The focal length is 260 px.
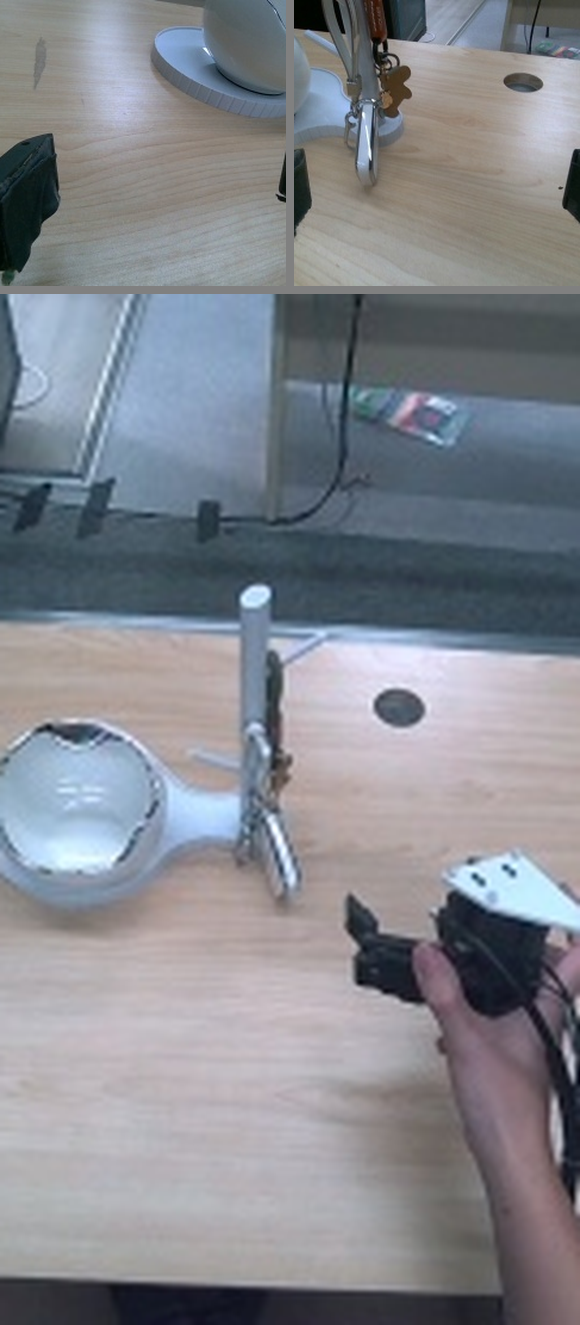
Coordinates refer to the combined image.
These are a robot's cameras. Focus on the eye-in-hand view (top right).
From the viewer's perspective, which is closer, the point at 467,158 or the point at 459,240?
the point at 459,240

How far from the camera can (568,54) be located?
1787 mm

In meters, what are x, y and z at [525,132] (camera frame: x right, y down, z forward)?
(0.092, -0.011, 0.280)

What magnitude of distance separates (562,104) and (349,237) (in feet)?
0.897

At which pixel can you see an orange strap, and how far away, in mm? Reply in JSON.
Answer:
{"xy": [375, 18], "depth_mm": 200}

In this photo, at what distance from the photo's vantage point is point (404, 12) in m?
1.566

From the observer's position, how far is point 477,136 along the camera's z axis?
0.909 ft

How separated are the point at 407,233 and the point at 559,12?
1411 mm

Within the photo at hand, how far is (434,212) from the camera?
0.212m

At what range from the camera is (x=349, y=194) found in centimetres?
22.4

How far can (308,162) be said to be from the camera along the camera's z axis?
0.828 ft

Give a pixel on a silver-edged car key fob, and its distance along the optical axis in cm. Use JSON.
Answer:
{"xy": [365, 149], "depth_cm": 20.5}

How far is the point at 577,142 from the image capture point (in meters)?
0.270

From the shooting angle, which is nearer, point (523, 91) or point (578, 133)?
point (578, 133)

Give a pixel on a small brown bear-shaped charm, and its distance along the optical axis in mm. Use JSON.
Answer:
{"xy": [395, 86], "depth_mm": 251}

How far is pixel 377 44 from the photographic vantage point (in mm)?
214

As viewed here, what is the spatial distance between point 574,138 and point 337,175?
0.783 ft

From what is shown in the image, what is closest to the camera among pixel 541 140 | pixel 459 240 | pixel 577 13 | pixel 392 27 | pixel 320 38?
pixel 459 240

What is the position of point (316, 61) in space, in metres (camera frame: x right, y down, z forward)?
(-0.204, -0.137, 0.419)

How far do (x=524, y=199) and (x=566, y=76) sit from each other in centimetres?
21.9
